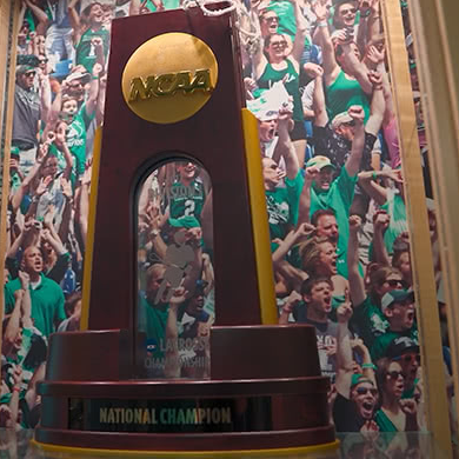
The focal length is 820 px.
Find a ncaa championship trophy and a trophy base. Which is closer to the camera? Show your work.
Ncaa championship trophy: at (144, 308), depth ≈ 113.5 cm
Trophy base: at (232, 453), depth ≈ 97.4 cm
Compare the depths: 97.4 < 113.5
Answer: trophy base
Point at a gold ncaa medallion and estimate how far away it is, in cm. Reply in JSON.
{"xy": [170, 78], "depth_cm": 113.1}
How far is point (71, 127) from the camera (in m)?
1.492
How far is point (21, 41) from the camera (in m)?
1.575
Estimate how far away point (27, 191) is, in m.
1.491
